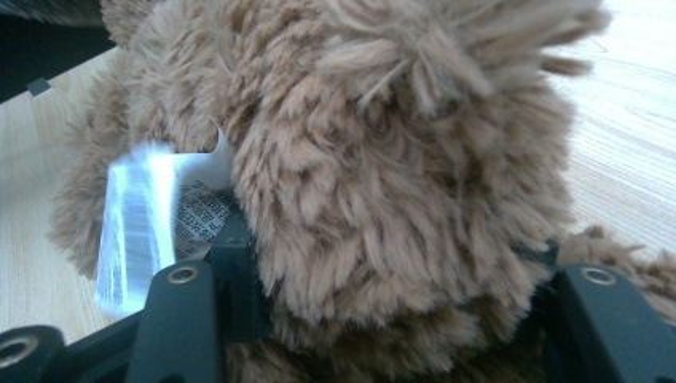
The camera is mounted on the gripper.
The real-world distance between the spot at <263, 96> and the white tag at pixel <150, 222> is approximately 1.8 inches.
The white tag at pixel <150, 222> is at a depth of 3.6 inches.
The vector from the spot at <386, 304> to the spot at <364, 311> has a length of 0.2 inches.
The depth at the spot at <386, 304> is 2.6 inches.
